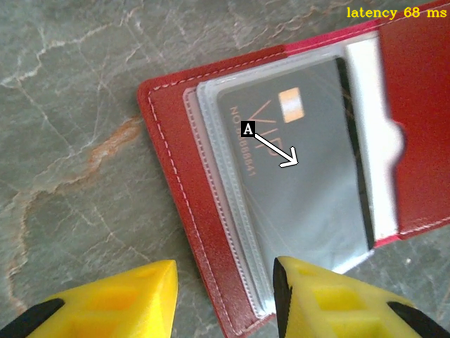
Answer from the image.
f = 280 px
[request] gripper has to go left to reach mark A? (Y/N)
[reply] N
